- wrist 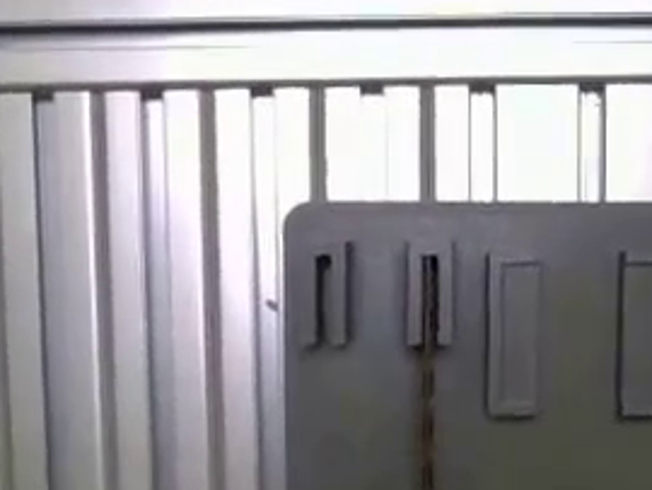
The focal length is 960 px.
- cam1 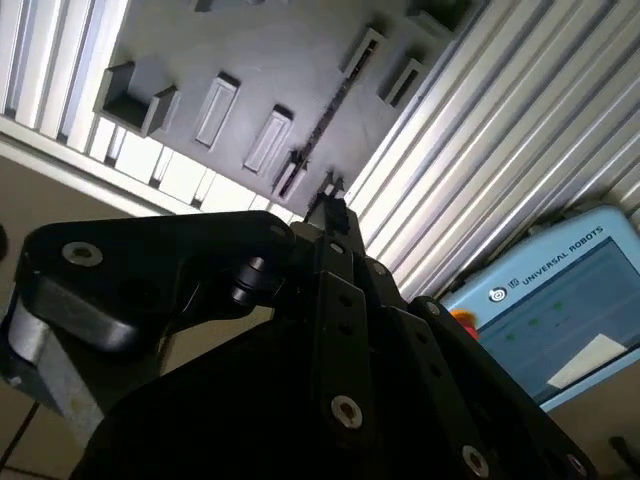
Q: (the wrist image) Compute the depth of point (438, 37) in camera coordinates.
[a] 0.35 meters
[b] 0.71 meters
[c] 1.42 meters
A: a
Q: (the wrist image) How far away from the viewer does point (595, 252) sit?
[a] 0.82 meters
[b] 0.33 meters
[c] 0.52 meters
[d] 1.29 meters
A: b
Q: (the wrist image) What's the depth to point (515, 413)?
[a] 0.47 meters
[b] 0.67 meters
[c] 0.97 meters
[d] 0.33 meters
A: d
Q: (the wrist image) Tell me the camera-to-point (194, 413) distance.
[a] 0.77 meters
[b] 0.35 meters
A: b
